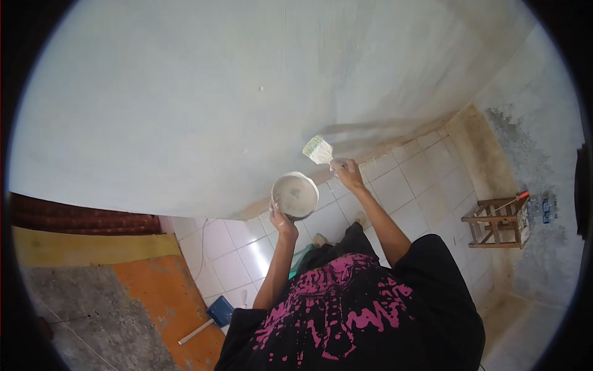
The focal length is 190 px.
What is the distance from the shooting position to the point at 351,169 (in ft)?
1.674

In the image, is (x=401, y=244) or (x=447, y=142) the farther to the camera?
(x=447, y=142)

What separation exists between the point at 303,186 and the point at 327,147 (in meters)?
0.160

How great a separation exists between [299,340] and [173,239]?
1633 millimetres

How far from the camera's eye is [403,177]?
131.7 cm

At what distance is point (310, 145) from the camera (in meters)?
0.549

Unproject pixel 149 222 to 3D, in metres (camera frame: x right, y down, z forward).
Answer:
(-1.323, 0.271, 1.264)

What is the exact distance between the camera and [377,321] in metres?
0.187

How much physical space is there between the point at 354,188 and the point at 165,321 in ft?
4.547

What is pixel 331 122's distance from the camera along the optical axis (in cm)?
55.8

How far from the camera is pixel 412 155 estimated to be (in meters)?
1.332

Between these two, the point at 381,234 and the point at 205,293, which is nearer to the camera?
the point at 381,234

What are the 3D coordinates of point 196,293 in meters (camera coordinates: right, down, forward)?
(-0.893, 0.879, 1.286)

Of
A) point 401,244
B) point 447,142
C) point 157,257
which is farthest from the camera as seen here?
point 447,142

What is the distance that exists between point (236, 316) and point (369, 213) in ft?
1.364

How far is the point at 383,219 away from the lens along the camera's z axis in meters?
0.441

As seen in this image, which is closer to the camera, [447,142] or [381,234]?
[381,234]

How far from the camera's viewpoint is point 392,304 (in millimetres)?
217

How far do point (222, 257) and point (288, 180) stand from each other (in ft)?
3.706

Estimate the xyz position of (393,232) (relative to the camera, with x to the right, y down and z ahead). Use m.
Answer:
(0.230, 0.101, 0.419)

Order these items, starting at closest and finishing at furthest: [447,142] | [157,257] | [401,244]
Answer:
[401,244] < [157,257] < [447,142]

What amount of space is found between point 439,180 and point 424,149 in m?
0.283

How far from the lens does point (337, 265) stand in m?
0.398
